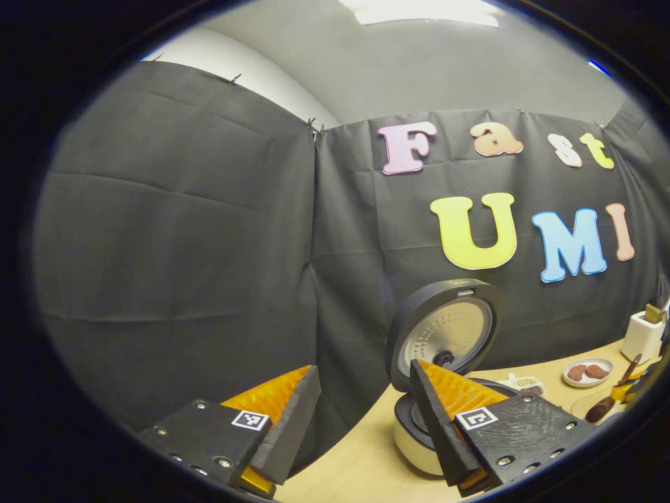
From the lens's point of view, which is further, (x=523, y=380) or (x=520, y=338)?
(x=520, y=338)

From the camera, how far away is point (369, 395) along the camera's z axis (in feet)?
2.84

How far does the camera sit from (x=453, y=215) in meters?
0.83

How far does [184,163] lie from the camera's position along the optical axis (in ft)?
1.89

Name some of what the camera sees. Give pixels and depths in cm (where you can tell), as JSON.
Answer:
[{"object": "open rice cooker", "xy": [444, 335], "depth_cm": 37.8}, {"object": "chopstick holder", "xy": [643, 335]}]

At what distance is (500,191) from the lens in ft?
2.46

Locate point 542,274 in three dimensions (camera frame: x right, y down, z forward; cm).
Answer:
(82.6, 10.8, 59.9)

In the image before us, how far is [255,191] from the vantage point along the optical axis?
0.85 metres

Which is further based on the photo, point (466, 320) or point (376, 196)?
point (376, 196)

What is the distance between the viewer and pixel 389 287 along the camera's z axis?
0.90 metres

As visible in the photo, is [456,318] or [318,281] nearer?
[456,318]

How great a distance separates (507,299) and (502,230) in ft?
1.04

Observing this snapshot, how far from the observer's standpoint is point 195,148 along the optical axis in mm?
609

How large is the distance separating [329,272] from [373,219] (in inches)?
13.55

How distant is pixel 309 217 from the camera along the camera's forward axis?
1.11 metres

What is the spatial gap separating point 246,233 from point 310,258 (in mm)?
383

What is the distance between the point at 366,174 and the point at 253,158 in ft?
1.86

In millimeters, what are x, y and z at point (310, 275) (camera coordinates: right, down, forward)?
(-116, 126, 1024)
